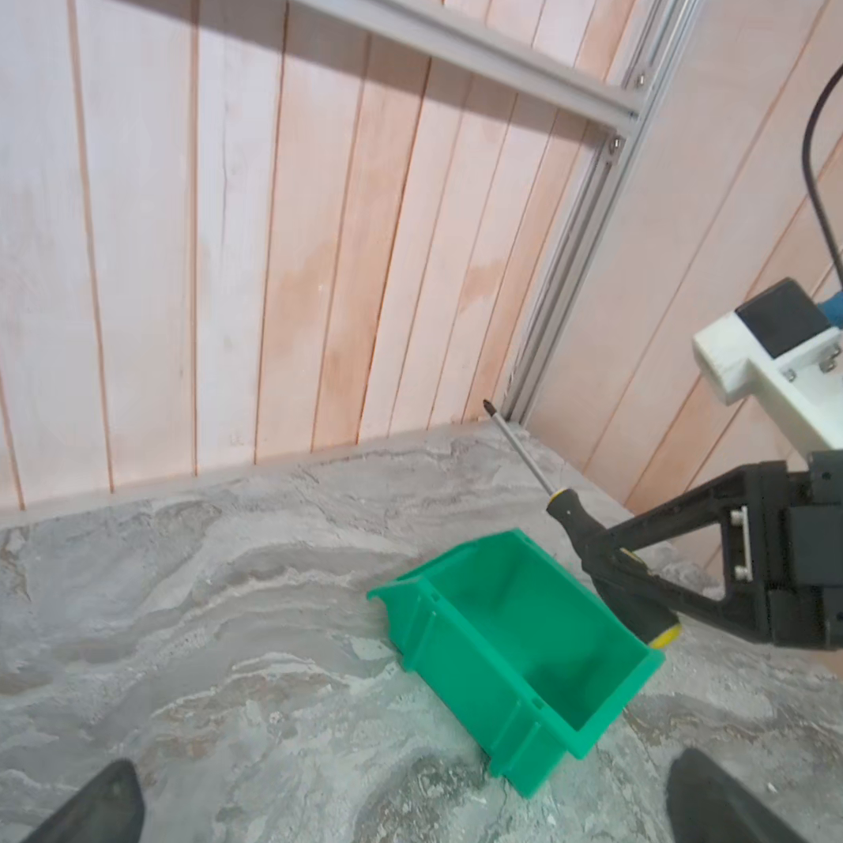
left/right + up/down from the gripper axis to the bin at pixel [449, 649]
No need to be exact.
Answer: right 3 cm; down 17 cm
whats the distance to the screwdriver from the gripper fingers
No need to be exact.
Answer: 19 cm
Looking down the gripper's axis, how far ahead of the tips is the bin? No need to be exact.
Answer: 21 cm
